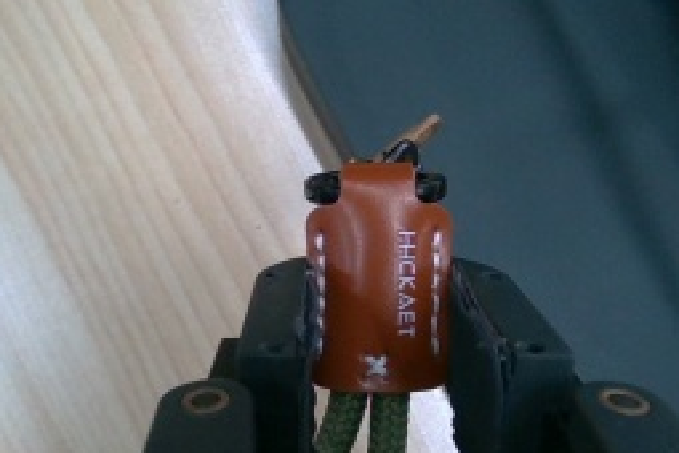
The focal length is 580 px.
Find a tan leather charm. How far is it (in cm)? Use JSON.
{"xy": [379, 235], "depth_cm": 8.9}
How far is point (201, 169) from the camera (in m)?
0.213
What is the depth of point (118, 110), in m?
0.215
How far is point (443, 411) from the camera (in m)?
0.207
